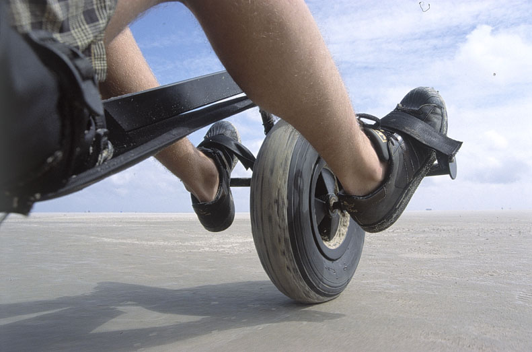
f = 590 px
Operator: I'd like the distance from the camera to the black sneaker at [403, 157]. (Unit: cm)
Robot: 111.0 cm.
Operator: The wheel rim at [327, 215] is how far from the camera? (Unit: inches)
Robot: 47.7 in.
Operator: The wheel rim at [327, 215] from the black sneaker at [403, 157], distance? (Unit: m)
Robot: 0.203 m.
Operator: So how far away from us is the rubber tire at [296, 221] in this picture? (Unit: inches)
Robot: 42.1 in.
